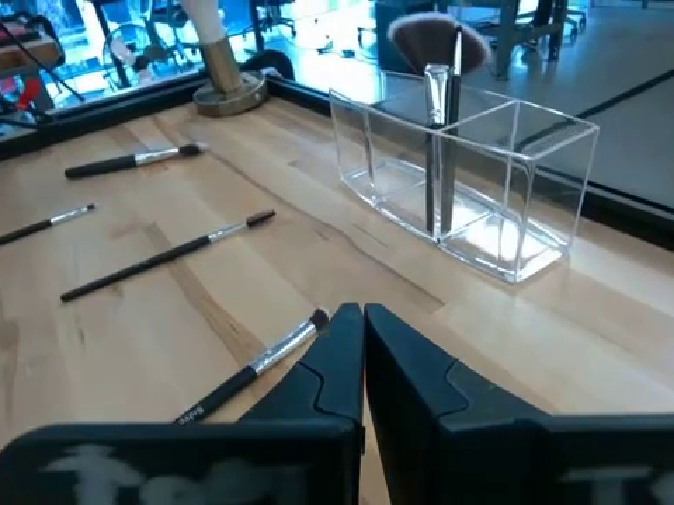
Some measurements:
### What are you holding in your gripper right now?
I don't appear to be holding anything in my gripper.

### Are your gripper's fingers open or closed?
My gripper looks closed, with the fingertips together or nearly so.

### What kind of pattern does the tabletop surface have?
The tabletop has a light wood grain pattern with some darker streaks.

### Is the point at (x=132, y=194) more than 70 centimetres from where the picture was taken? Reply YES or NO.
NO

